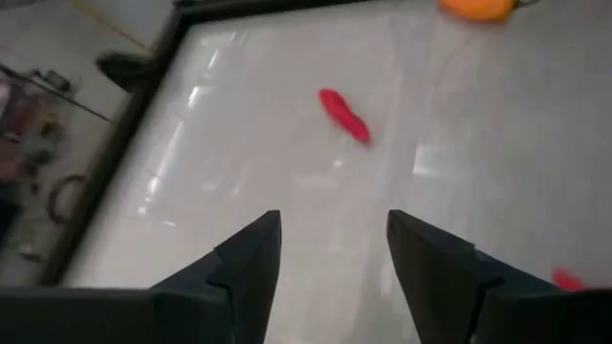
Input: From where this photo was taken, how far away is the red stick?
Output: 21.8 cm
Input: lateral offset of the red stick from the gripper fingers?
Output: 1.5 cm to the right
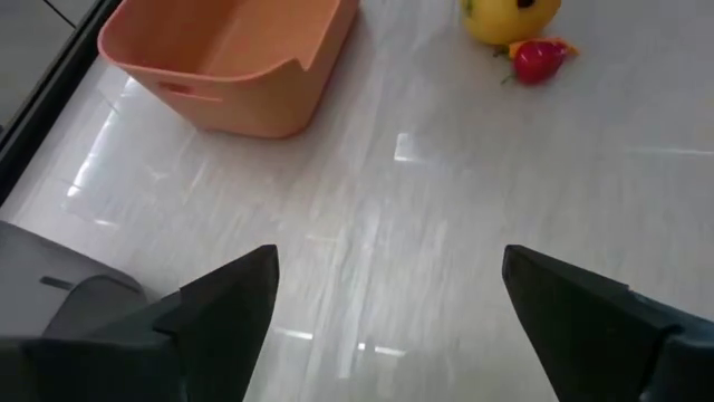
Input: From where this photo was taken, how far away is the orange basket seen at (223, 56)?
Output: 32.8 cm
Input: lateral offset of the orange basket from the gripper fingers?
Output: 13.6 cm to the left
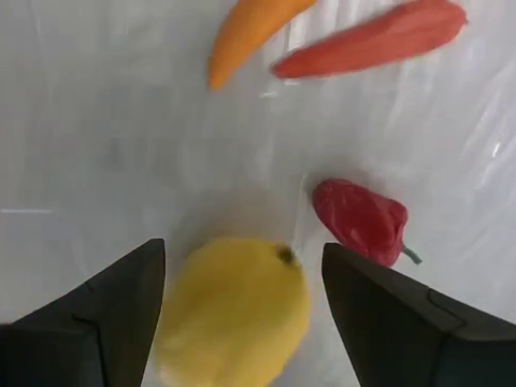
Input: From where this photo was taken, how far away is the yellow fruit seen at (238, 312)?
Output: 10.9 cm
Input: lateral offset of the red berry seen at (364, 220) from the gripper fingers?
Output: 4.0 cm to the right
